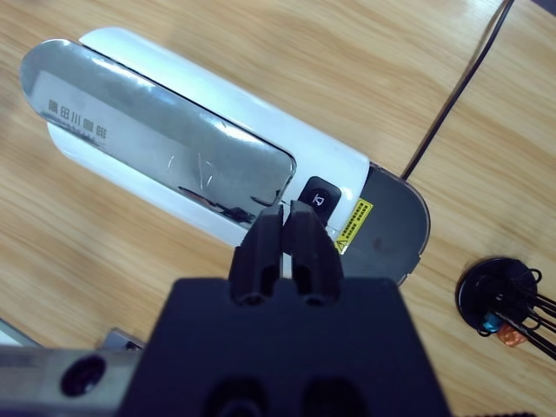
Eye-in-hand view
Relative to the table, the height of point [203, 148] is 22 cm.
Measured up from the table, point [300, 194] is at 22 cm.
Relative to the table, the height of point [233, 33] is 0 cm.
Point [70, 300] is 0 cm above the table.
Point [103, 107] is 22 cm above the table.
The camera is 36 cm above the table.
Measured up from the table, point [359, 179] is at 21 cm.
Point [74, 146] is 21 cm above the table.
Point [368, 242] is 17 cm above the table.
